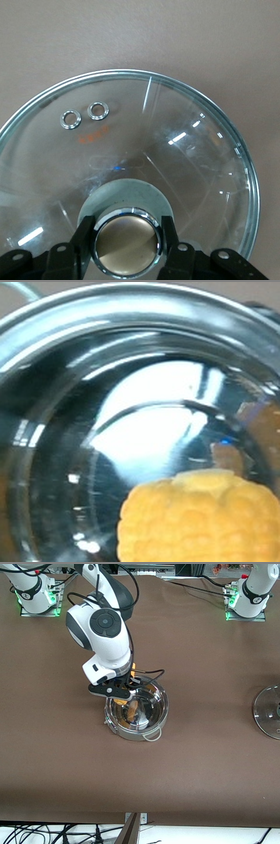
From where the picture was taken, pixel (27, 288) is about 27 centimeters away.
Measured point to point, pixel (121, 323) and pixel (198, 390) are 9 centimeters apart.
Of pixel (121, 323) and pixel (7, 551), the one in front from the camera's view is pixel (121, 323).
